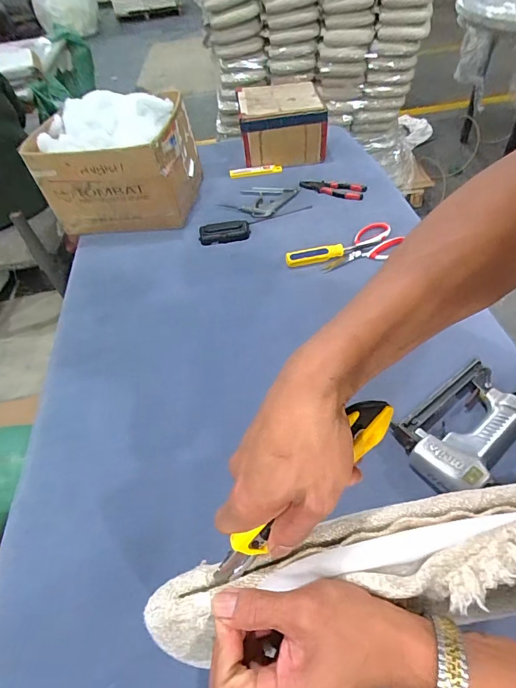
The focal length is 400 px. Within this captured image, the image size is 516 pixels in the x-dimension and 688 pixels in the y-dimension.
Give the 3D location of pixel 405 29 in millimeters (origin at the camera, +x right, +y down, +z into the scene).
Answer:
(560, -1197, 1504)

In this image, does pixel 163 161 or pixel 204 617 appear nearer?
pixel 204 617

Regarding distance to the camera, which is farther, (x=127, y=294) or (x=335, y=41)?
(x=335, y=41)

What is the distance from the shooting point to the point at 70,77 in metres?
2.156

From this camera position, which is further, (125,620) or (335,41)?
(335,41)

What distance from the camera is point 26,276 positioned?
197.4 centimetres

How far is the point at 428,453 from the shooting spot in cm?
48.4

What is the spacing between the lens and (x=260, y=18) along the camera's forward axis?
1.530 metres

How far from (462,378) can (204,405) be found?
378mm

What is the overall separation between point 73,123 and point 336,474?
36.92 inches

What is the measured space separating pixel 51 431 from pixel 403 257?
0.587 metres

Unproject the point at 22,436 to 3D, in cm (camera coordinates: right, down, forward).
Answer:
(-62.2, 24.4, 104.3)

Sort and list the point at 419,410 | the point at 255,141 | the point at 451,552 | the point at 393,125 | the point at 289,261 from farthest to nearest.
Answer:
the point at 393,125
the point at 255,141
the point at 289,261
the point at 419,410
the point at 451,552

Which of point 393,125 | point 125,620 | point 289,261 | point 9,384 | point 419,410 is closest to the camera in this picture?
point 125,620

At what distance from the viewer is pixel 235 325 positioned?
0.680 m

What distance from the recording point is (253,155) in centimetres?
106.6

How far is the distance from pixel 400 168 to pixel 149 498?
2.142m

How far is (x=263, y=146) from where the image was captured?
1.028m

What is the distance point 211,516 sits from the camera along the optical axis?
49.0cm

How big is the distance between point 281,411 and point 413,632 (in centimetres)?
15.5

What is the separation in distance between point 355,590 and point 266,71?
1.963m

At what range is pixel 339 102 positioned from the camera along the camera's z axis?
1719mm

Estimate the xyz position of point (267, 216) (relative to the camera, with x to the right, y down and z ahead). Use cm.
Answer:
(2.1, -29.0, 90.0)
